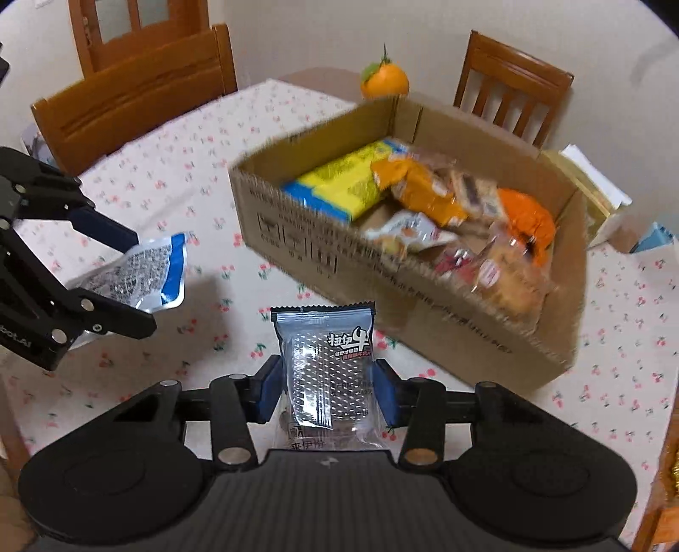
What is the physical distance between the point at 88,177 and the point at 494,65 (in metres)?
1.167

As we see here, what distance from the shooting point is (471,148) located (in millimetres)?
311

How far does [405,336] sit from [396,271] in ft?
0.189

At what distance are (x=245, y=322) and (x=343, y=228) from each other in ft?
0.341

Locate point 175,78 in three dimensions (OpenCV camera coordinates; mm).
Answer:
(-279, -390, 432)

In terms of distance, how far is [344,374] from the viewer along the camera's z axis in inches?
5.74

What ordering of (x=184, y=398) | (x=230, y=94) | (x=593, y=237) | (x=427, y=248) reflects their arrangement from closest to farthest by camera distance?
(x=184, y=398)
(x=427, y=248)
(x=593, y=237)
(x=230, y=94)

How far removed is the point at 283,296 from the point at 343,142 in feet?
0.564

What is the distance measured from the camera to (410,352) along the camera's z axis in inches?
8.46

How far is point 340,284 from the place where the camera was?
0.210m

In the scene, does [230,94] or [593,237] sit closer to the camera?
[593,237]

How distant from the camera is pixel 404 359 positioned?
21.2 cm

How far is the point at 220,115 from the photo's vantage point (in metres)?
0.418

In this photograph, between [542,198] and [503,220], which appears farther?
[542,198]

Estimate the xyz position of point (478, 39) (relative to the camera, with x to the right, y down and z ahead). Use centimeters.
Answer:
(50.9, -85.3, 72.1)

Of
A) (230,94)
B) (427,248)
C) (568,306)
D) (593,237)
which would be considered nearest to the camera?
(568,306)

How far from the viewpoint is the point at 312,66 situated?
1.281 m

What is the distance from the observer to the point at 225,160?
1.118 ft

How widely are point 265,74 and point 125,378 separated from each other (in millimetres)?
1862

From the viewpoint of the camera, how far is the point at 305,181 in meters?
0.263

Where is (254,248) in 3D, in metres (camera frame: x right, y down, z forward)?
(-0.061, -0.035, 0.255)

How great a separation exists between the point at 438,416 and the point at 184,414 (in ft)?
0.235
